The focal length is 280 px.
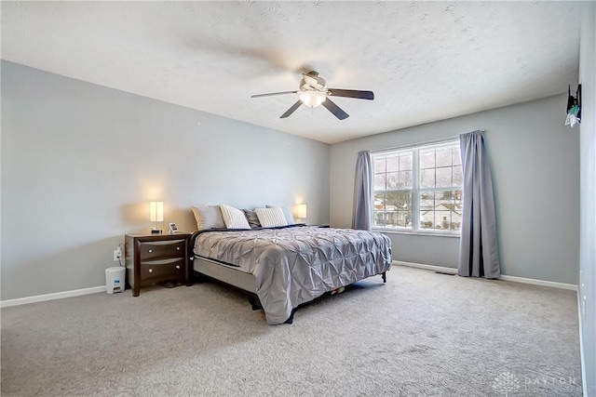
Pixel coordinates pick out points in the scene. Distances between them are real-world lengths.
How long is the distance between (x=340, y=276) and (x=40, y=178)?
3.57 metres

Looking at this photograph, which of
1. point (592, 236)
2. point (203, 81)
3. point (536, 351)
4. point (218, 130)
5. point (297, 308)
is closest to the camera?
point (592, 236)

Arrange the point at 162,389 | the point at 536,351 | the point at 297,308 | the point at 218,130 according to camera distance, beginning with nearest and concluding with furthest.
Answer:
the point at 162,389
the point at 536,351
the point at 297,308
the point at 218,130

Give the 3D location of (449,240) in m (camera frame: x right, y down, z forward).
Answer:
(2.57, 0.71, 4.68)

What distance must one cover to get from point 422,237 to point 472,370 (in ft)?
11.3

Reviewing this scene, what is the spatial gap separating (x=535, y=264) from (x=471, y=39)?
129 inches

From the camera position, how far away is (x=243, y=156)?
16.3 ft

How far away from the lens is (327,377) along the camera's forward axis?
1717 millimetres

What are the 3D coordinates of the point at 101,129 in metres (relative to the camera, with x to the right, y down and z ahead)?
(-2.52, -0.88, 3.52)

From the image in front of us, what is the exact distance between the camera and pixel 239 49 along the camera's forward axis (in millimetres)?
2695

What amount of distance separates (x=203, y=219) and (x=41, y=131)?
6.83ft

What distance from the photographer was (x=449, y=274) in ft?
14.6

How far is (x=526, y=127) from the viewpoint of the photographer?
3.97 m

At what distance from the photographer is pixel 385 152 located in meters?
5.63

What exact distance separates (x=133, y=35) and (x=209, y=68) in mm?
767

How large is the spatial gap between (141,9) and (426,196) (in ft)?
15.9

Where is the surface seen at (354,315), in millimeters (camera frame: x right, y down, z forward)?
(554, 1154, 2709)

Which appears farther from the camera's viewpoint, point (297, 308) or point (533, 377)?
point (297, 308)

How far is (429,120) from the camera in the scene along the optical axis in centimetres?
484

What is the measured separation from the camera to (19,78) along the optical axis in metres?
3.02

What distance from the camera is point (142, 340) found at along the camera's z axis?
7.10 ft

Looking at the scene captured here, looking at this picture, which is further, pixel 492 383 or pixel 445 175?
pixel 445 175
